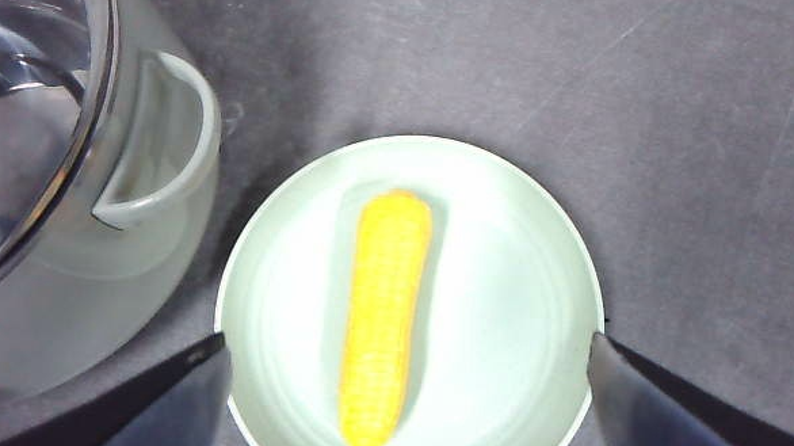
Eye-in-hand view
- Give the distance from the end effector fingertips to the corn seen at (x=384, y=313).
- Roughly 17.2 cm.
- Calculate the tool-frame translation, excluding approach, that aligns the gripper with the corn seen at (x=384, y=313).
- 1.3 cm left and 7.7 cm down.
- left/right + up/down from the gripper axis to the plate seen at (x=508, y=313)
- 5.5 cm right and 9.3 cm down.
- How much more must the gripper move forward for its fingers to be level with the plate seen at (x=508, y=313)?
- Roughly 18.2 cm.
